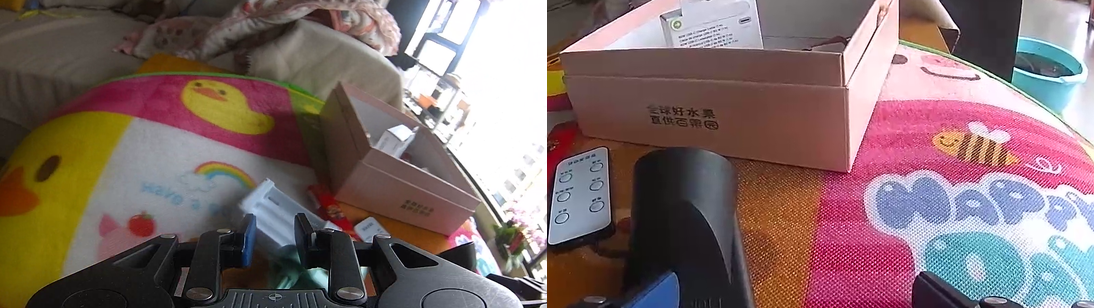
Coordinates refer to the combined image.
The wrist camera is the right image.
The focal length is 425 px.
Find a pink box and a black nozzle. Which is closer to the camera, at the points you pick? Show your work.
Pink box: at (732, 102), depth ≈ 22.0 cm
Black nozzle: at (689, 231), depth ≈ 15.6 cm
Compare the depths: 15.6 < 22.0
Closer: black nozzle
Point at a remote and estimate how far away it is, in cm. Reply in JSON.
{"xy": [582, 198], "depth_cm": 21.8}
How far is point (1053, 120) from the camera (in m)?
0.28
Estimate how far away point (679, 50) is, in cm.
21.3
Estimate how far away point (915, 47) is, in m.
0.36
